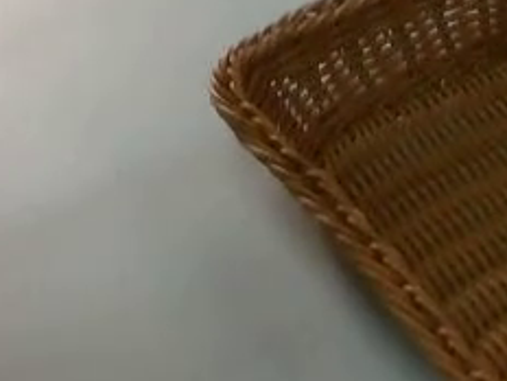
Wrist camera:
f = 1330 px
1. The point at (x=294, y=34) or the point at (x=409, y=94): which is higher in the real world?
point at (x=294, y=34)
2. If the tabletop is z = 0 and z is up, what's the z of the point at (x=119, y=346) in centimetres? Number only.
0.0
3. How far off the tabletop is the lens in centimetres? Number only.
41.0
